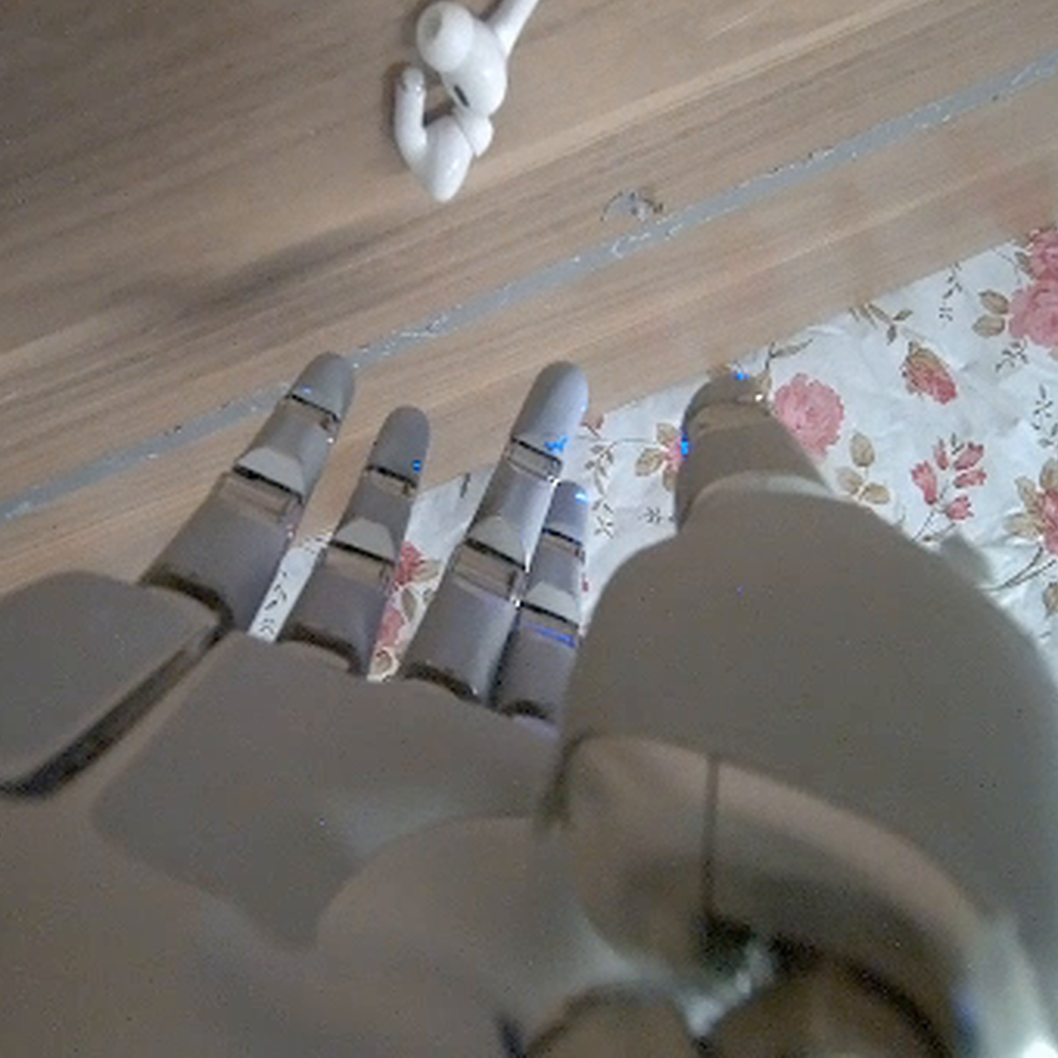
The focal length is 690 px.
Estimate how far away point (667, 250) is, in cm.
30.6
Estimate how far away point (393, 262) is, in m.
0.228
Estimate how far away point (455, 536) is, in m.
0.556
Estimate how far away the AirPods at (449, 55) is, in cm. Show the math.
True span: about 2.3 cm
Endpoints: (414, 42), (507, 78)
Apparent span = sqrt((507 - 414)^2 + (78 - 42)^2) = 100 px
Distance = focal length * true span / apparent span = 690 * 2.3 / 100 = 15.9 cm
